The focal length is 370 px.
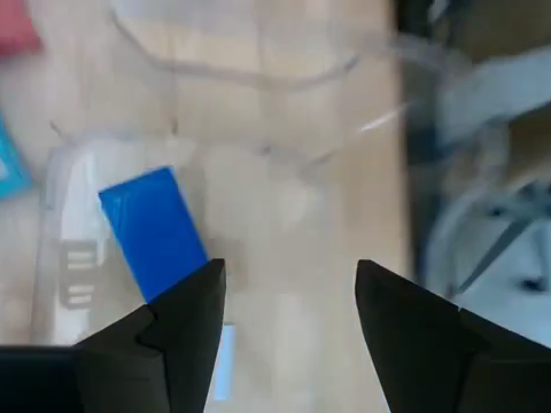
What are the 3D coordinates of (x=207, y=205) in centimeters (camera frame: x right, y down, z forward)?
(-3.8, 0.0, 20.3)

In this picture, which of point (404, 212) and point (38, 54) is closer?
point (38, 54)

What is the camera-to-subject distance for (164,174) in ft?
0.570

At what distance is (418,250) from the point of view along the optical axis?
251mm

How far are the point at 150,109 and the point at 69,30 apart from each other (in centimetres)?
5.5

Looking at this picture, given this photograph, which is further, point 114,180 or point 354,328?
point 354,328

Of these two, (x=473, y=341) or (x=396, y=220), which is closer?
(x=473, y=341)

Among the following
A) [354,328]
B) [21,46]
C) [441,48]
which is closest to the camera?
[21,46]

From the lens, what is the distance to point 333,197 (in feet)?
0.758

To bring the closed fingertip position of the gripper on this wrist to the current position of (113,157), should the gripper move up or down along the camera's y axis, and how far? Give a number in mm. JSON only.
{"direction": "up", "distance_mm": 45}

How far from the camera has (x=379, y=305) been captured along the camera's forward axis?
8.9 cm

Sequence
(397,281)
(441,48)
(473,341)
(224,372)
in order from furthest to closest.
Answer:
(441,48), (224,372), (397,281), (473,341)

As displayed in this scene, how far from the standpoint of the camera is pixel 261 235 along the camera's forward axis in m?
0.213

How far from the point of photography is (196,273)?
3.63 inches

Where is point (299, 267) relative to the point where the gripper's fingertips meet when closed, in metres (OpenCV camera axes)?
(0.010, 0.016, 0.111)

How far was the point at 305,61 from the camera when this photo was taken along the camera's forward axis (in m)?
0.228

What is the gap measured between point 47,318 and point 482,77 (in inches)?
12.37

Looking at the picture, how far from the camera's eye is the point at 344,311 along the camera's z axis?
0.230 m

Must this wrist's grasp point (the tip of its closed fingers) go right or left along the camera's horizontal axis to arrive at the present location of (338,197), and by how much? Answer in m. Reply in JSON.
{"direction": "right", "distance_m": 0.034}

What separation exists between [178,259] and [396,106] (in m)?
0.173

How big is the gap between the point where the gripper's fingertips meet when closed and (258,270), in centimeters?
10.4

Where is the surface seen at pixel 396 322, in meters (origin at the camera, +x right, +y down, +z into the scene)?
(0.026, 0.025, 0.081)

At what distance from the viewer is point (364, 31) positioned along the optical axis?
24.4 centimetres

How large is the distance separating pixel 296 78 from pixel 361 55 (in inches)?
1.96

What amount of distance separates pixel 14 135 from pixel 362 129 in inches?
7.64

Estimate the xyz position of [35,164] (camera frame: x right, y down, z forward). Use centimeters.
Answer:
(-11.7, -2.0, 17.4)

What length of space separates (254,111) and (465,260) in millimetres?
179
